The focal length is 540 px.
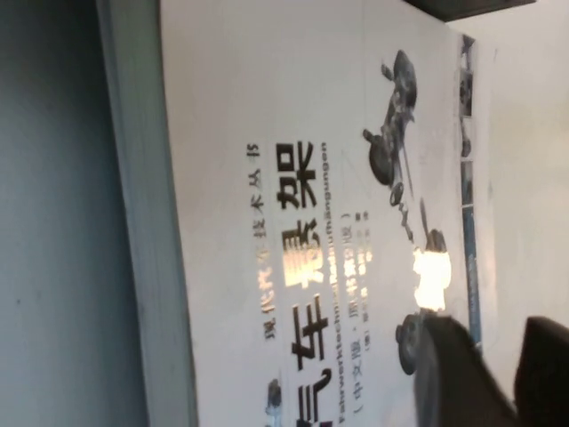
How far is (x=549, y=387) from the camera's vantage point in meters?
0.103

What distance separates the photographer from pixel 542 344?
0.106 m

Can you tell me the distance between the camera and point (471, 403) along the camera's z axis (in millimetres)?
78

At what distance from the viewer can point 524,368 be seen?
0.115m

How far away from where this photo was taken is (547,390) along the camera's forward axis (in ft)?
0.342

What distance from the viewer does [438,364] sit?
0.298 ft

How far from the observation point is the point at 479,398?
0.261 ft
